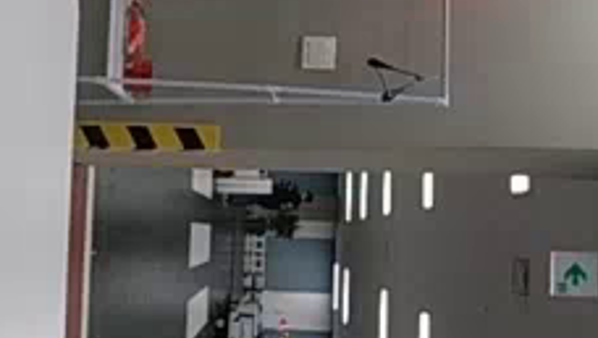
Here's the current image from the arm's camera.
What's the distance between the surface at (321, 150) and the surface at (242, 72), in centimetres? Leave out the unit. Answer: 42
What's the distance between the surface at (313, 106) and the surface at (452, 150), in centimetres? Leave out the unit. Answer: 55
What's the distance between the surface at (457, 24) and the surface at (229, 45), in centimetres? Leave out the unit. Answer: 84
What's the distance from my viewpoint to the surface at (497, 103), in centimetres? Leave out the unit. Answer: 220
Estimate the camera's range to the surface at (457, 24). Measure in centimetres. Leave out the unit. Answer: 223
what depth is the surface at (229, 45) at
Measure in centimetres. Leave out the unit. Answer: 220
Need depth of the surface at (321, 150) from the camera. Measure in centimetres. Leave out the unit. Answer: 220
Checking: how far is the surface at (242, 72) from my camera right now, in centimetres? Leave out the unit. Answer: 218
